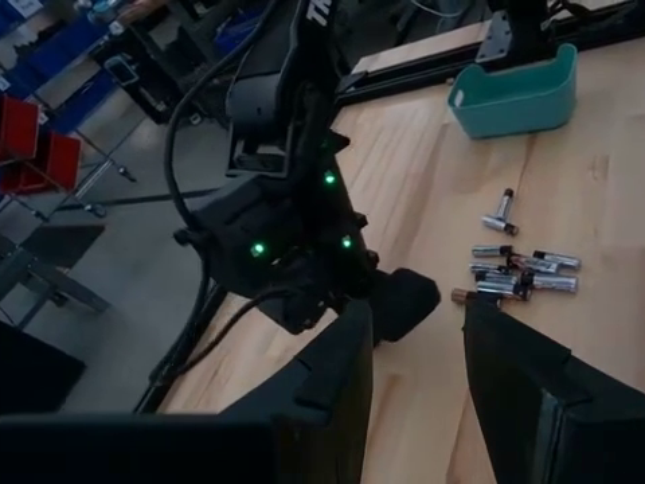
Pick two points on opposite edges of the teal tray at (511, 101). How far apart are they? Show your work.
Actual size ≈ 14.3 cm
Edge pixels: (452, 110), (574, 83)
Apparent size = √((574 - 452)² + (110 - 83)²) = 125 px
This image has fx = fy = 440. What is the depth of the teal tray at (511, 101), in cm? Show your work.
Depth = focal length · actual size / apparent size = 440 · 14.3 / 125 = 50.3 cm
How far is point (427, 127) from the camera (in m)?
0.670
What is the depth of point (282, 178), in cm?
30.1
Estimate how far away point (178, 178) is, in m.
3.348
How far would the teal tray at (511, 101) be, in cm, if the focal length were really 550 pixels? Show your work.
Depth = focal length · actual size / apparent size = 550 · 14.3 / 125 = 62.9 cm
